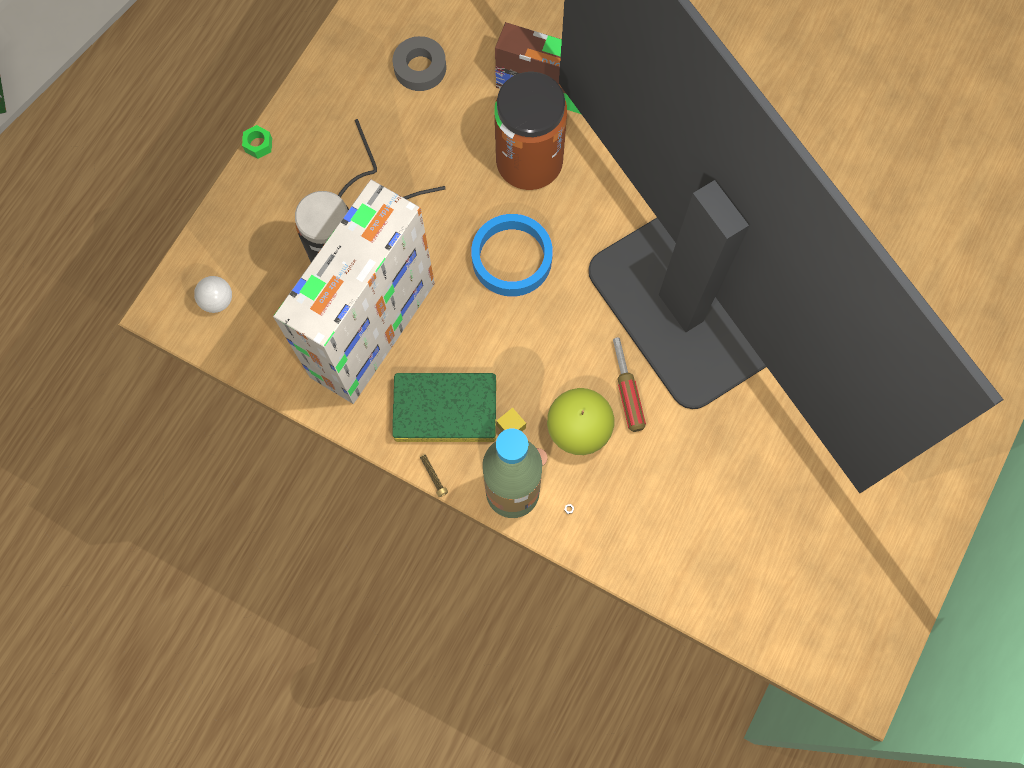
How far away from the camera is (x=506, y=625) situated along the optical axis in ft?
6.469

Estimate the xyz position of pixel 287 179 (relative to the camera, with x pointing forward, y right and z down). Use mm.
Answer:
(1390, -271, -247)

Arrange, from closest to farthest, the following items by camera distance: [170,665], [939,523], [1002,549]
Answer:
1. [1002,549]
2. [939,523]
3. [170,665]

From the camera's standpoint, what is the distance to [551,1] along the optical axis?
1458mm

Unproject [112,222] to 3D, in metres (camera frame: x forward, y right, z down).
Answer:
(2.184, -0.759, -0.307)

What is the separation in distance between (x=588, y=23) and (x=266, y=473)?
1.158 metres

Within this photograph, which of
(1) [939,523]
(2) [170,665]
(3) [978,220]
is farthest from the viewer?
(2) [170,665]

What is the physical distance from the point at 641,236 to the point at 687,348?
0.483ft

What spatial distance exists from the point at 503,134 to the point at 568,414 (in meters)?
0.320

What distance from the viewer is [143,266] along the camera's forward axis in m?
2.159

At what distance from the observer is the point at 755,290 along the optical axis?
1.143 meters

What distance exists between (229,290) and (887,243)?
0.774 metres

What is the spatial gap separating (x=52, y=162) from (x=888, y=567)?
1735 millimetres

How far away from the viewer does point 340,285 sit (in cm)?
112.4

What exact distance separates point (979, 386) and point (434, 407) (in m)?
0.609

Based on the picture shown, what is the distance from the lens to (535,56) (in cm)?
133.3

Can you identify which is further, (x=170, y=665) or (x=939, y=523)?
(x=170, y=665)

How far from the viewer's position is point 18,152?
87.63 inches

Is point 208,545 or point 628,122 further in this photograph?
point 208,545

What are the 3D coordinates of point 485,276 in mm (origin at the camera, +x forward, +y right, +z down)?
(1328, -31, -124)

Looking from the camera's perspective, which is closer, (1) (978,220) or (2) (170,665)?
(1) (978,220)

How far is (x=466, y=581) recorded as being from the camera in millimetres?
1993

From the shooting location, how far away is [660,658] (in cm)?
195.6
